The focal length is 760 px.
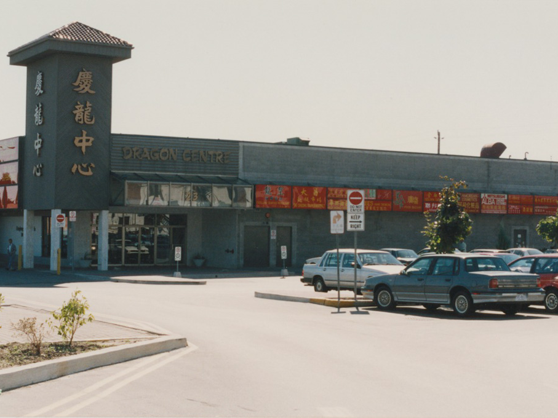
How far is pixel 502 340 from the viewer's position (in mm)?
14417

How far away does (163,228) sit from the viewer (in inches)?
1826

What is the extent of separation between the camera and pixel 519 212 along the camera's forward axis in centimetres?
5242

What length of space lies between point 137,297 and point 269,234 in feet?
70.7

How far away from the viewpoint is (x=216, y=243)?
4601 cm

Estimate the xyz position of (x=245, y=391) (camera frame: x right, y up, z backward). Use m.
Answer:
(-0.41, -2.24, -9.34)

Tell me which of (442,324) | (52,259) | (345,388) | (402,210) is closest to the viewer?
(345,388)

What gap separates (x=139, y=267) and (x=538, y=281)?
28854 mm

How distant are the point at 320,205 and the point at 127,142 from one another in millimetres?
12024

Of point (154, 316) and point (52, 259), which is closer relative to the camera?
point (154, 316)

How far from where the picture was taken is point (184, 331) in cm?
1576

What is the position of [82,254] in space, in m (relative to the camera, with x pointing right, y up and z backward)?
(-11.33, -2.60, -43.83)

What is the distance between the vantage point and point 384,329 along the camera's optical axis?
1639 centimetres

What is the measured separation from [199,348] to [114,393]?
13.3 ft

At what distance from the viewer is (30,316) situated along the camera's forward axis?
17225 mm

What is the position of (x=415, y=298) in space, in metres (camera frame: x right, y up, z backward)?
(3.64, -2.38, -20.31)

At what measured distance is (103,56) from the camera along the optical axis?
134 feet

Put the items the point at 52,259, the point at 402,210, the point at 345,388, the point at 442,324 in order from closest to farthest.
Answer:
the point at 345,388 → the point at 442,324 → the point at 52,259 → the point at 402,210

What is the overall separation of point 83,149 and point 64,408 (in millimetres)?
33505

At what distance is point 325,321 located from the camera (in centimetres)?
1801

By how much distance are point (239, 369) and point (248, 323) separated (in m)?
6.44

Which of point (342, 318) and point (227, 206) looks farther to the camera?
point (227, 206)
